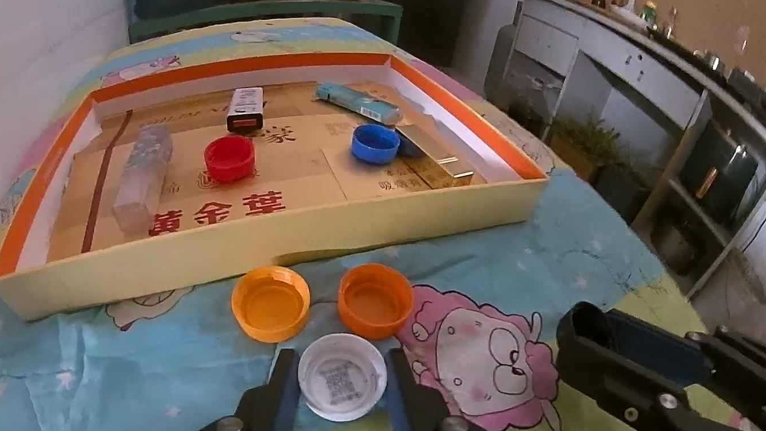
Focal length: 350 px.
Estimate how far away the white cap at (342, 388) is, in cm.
12.4
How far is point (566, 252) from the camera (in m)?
0.185
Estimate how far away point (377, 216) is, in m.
0.151
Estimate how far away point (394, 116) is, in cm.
24.4
